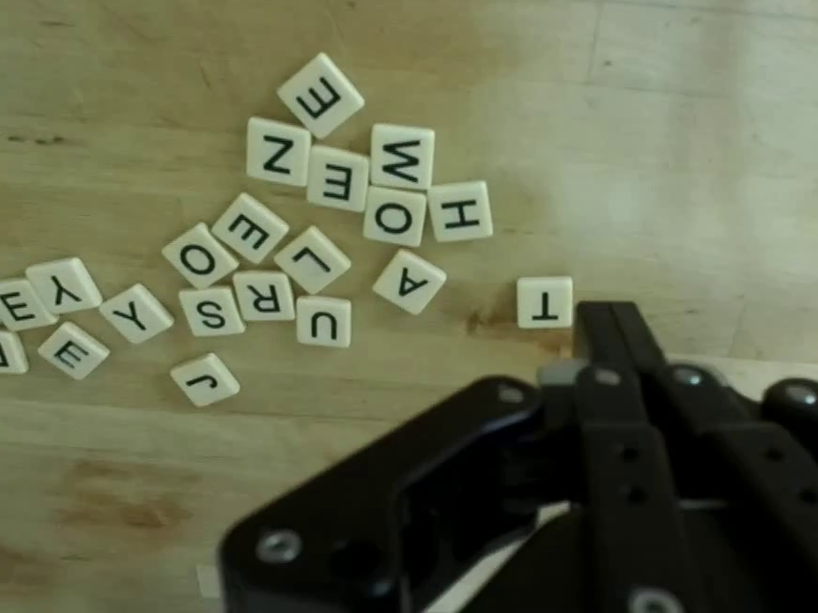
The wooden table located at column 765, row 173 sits 21.2 cm from the camera.
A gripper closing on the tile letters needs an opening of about 1.9 cm.
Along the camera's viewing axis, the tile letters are 23.3 cm out.
